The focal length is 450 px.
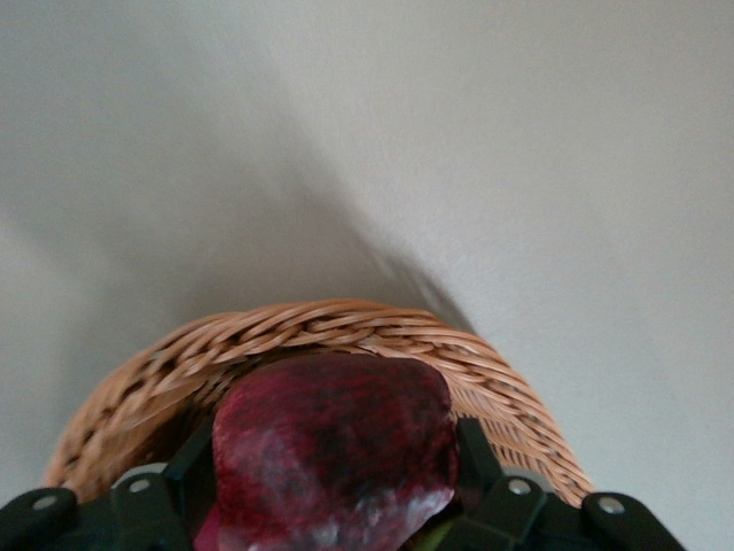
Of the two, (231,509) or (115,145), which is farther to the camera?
(115,145)

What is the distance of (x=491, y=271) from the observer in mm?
241

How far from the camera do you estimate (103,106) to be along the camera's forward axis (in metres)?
0.194

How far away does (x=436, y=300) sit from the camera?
24.2 centimetres

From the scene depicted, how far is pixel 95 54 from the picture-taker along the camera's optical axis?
188 millimetres

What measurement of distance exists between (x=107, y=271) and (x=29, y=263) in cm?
3.5

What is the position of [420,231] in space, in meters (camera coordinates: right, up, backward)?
(0.026, 0.025, -0.230)

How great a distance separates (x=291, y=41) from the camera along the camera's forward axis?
19.6 cm

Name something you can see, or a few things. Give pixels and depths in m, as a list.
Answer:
- dark red apple (333, 443): 0.120 m

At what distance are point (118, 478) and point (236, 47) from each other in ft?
0.648

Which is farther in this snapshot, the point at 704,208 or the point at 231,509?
the point at 704,208

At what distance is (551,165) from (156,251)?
8.00 inches

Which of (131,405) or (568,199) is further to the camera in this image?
(568,199)

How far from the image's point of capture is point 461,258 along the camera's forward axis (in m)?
0.237

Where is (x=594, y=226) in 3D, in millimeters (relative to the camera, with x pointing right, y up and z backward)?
(122, 29, -241)

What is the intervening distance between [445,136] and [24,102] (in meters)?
0.188

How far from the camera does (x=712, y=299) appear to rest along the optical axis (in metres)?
0.266

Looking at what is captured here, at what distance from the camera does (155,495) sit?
0.105m
